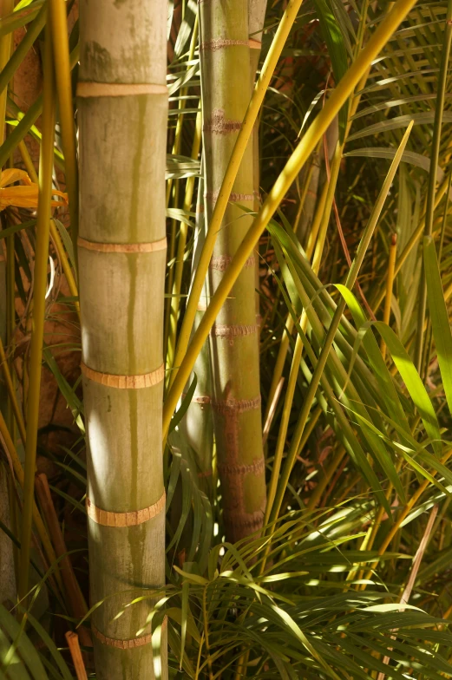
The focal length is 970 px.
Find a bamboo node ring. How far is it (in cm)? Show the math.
Pixel: (122, 246)
Edges: (77, 245), (166, 246)
Apparent span = √((166 − 77)² + (246 − 245)²) = 89 px
Real span ≈ 8.0 cm
Depth = focal length × real span ÷ apparent span = 970 × 8.0 ÷ 89 = 87.2 cm
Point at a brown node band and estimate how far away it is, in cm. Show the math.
Pixel: (119, 89)
Edges: (77, 89), (167, 88)
Apparent span = √((167 − 77)² + (89 − 88)²) = 90 px
Real span ≈ 7.8 cm
Depth = focal length × real span ÷ apparent span = 970 × 7.8 ÷ 90 = 84.1 cm
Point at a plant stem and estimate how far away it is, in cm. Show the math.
Pixel: (40, 304)
Edges: (22, 598), (49, 30)
Apparent span = √((49 − 22)² + (598 − 30)²) = 569 px
Real span ≈ 56.5 cm
Depth = focal length × real span ÷ apparent span = 970 × 56.5 ÷ 569 = 96.3 cm
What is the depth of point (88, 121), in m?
0.85
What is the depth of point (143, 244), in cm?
88.4
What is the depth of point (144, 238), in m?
0.88
